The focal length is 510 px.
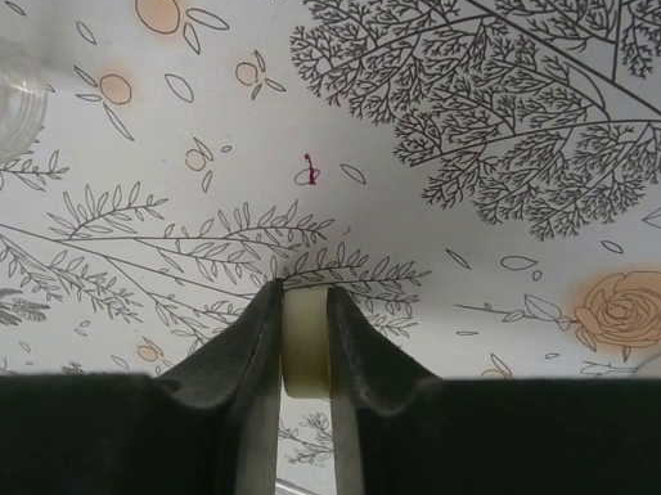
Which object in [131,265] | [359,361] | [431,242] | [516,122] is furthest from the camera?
[131,265]

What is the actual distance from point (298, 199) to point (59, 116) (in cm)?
6.9

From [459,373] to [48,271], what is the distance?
0.456 ft

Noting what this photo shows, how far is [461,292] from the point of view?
143 millimetres

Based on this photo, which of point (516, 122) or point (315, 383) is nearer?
point (516, 122)

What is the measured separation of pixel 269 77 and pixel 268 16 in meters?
0.014

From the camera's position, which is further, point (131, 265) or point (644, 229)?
point (131, 265)

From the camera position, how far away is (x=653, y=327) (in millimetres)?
139

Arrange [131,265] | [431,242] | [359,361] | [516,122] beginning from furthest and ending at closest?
[131,265] → [431,242] → [516,122] → [359,361]

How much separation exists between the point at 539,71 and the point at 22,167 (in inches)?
5.55

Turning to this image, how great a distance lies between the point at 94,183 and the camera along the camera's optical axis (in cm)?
14.3

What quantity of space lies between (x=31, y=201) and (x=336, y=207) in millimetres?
95

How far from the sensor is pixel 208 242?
14.8 centimetres

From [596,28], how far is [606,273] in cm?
6.1

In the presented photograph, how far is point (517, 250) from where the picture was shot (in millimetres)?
132

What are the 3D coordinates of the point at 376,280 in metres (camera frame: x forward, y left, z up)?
(0.146, -0.013, -0.009)

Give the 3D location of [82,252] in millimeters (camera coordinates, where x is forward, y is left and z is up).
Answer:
(159, 79, -2)

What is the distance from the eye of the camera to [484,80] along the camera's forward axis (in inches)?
4.33

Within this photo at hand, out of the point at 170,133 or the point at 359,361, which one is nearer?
the point at 359,361

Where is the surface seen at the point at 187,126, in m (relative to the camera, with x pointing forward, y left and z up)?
(0.128, 0.037, 0.031)

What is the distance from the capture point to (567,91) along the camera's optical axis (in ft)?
0.357

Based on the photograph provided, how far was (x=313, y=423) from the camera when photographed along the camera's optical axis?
0.187m

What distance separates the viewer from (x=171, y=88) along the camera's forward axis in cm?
12.3
